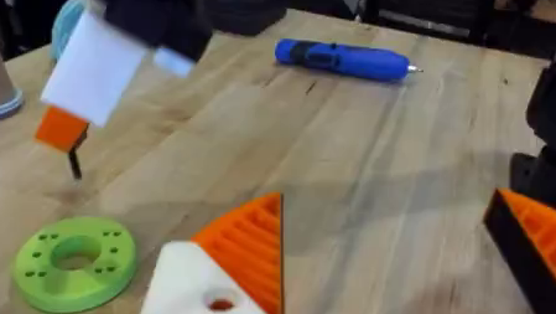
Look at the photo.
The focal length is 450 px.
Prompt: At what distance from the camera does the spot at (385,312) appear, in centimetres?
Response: 34.5

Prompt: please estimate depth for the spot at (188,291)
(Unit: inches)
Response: 4.4

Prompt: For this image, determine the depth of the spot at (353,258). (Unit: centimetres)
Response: 39.0

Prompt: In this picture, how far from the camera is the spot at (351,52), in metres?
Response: 0.689

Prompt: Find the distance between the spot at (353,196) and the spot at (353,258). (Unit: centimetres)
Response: 8.9

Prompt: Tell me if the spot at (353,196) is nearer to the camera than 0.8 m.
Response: yes

